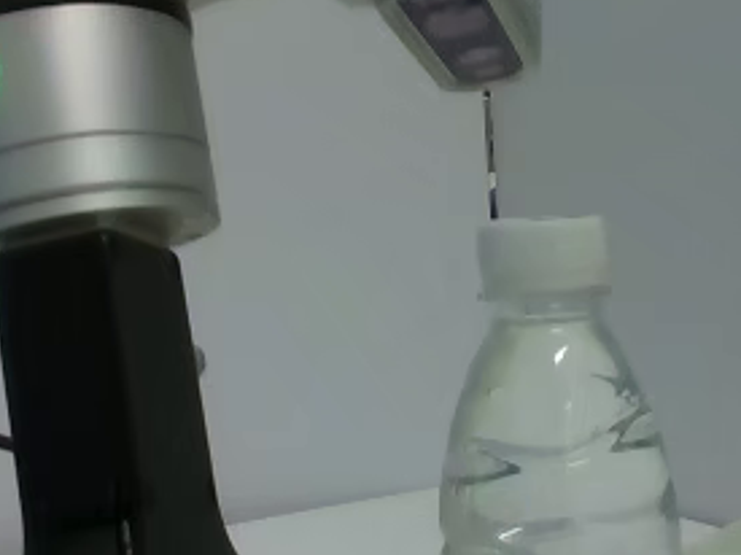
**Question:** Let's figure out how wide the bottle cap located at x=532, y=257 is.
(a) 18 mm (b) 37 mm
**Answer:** (a)

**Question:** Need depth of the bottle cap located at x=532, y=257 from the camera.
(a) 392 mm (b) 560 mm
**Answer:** (a)

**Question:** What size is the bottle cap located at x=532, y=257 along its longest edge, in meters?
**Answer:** 0.031 m

